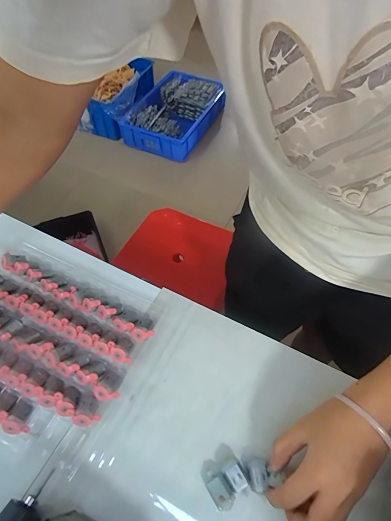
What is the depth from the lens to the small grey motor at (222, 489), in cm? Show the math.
Edge pixels: (212, 477), (230, 508)
True size across the view ≈ 3.5 cm
Apparent size = √((230 − 212)² + (508 − 477)²) = 36 px
Focal length ≈ 320 px
Distance from the camera = focal length × true size / apparent size = 320 × 3.5 / 36 = 31.1 cm
